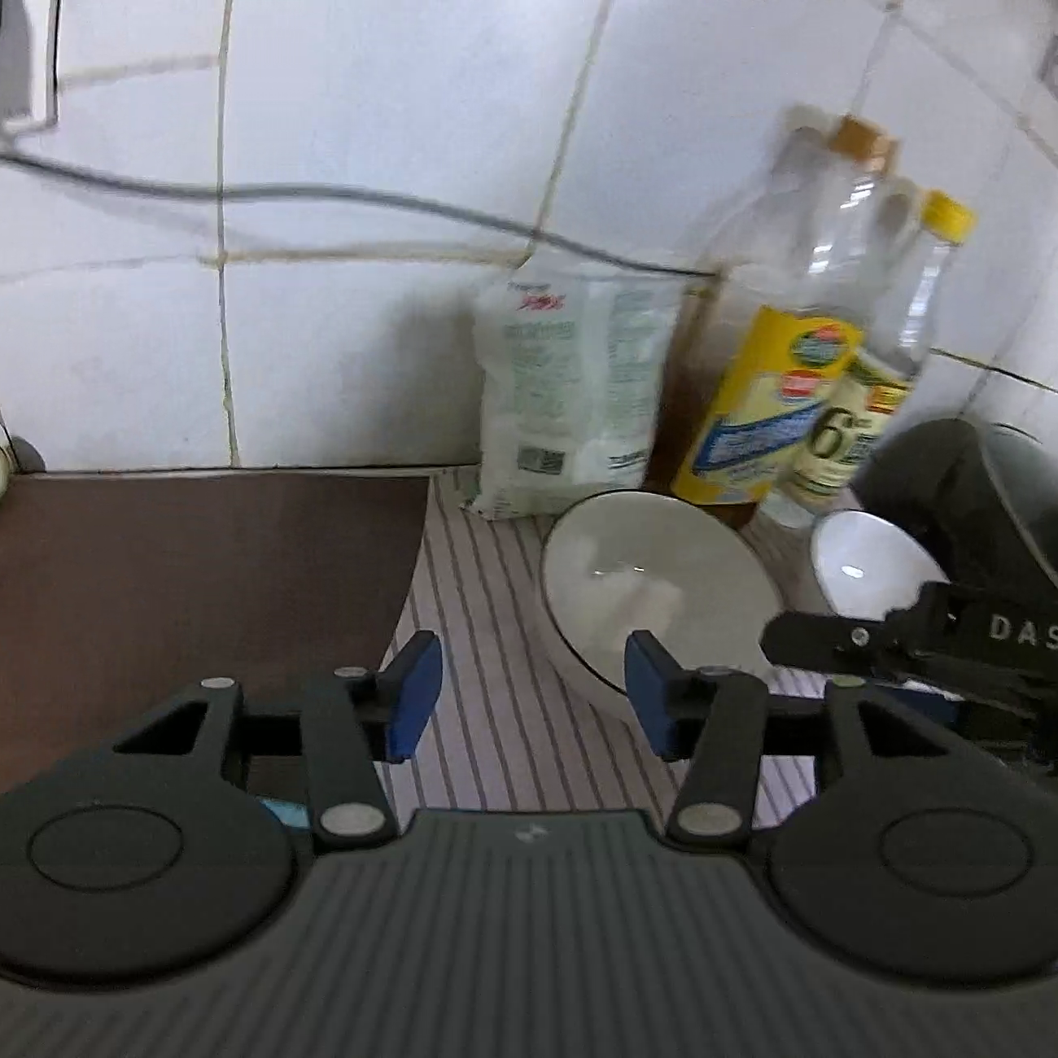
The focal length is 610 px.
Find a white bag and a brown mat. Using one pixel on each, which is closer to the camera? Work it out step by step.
White bag: at (577, 400), depth: about 30.5 cm
Brown mat: at (138, 611), depth: about 24.8 cm
Depths: 24.8 < 30.5
Closer: brown mat
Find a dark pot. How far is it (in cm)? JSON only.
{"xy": [1009, 505], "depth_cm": 32.7}
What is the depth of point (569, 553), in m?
0.277
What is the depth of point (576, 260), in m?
0.284
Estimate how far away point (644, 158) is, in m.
0.252
